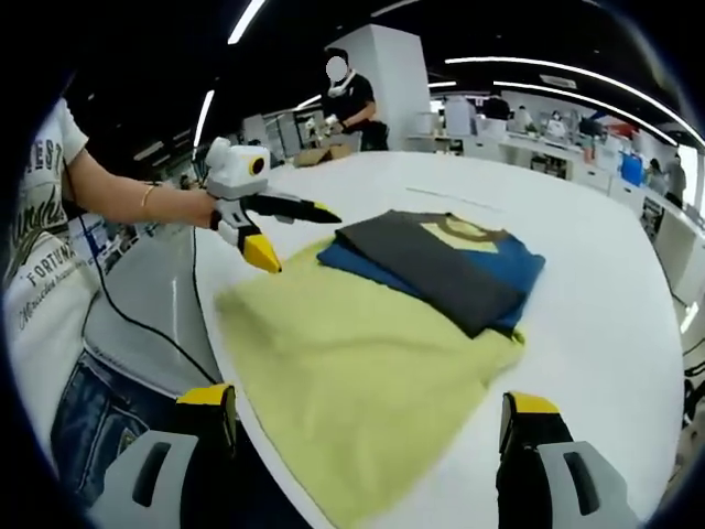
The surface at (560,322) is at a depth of 202 millimeters.
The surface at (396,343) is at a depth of 230 millimeters.
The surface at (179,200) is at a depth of 239 millimeters.
